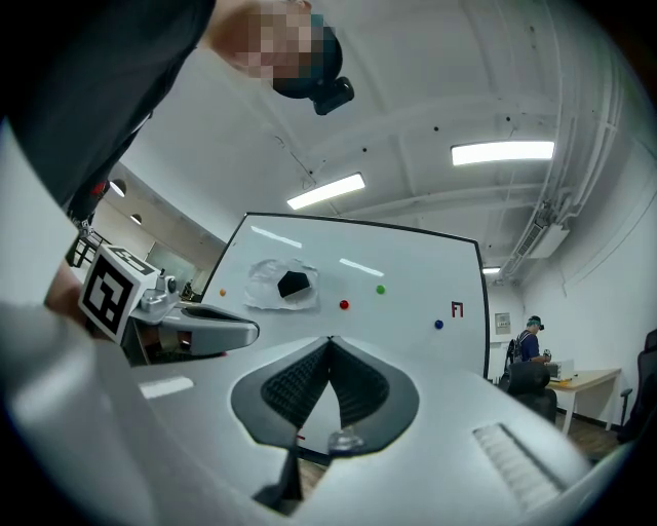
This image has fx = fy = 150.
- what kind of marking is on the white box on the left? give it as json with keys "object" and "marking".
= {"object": "white box", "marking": "black and white square marker pattern"}
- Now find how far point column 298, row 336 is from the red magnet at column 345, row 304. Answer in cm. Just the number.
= 19.3
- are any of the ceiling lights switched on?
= yes, they're lit
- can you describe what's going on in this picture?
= it's a fisheye view from a gripper in a bright room with white walls, facing a big whiteboard with small colored dots and a crumpled white piece with a black shape on it. someone in a dark top and a cap leans in at the upper left with their face blurred out. another person in a cap stands by a wooden desk over on the right.
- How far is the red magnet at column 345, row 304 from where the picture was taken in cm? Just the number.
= 51.8
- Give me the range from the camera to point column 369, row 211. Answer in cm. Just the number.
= 292.4
